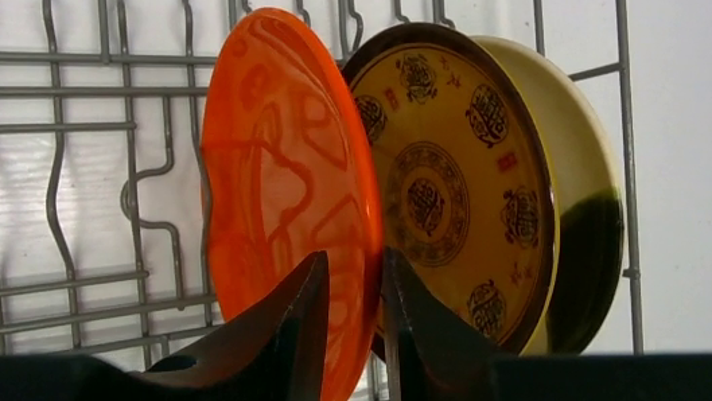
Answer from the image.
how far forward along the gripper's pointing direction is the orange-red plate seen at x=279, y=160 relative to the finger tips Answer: 1.8 inches forward.
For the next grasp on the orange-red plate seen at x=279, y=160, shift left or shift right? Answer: It's left for the orange-red plate seen at x=279, y=160.
